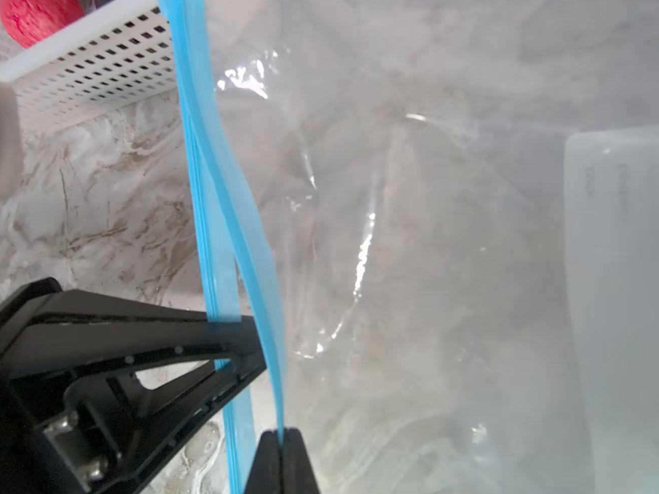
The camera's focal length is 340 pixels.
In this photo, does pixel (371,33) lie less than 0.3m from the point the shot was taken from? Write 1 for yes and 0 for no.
1

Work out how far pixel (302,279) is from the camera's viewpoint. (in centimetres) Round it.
I'd say 22cm.

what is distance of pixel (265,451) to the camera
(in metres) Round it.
Around 0.08m.

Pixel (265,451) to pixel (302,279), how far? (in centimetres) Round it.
Just about 15cm.

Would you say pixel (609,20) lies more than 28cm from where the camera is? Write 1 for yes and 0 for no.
0

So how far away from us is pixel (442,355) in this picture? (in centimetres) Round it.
That's 19cm.

